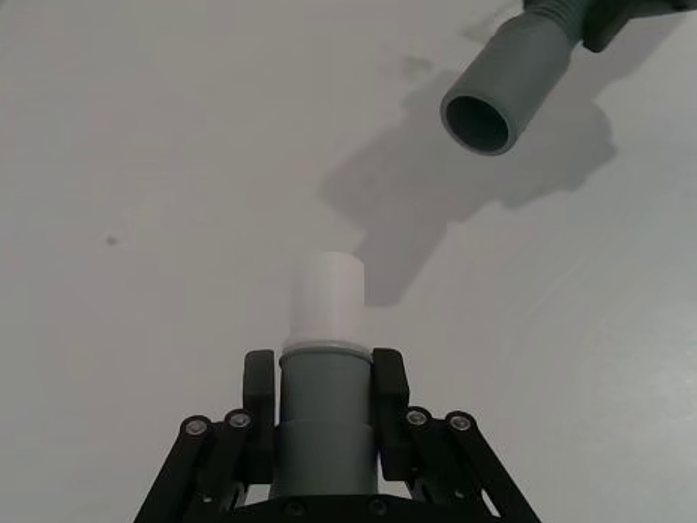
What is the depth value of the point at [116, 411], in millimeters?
239 millimeters

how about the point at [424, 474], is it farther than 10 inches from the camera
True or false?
false

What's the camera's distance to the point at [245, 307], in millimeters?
272 millimeters

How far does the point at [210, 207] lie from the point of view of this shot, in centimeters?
31.0 centimeters

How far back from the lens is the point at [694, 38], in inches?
14.0 inches

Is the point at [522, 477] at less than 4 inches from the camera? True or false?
false

